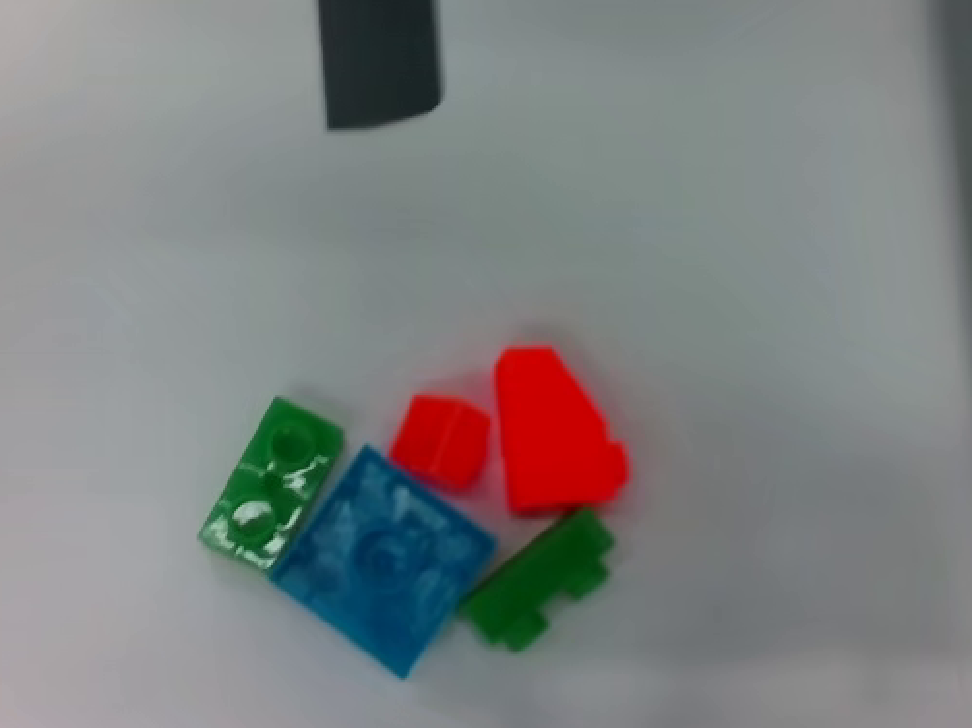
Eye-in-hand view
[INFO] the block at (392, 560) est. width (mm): 33
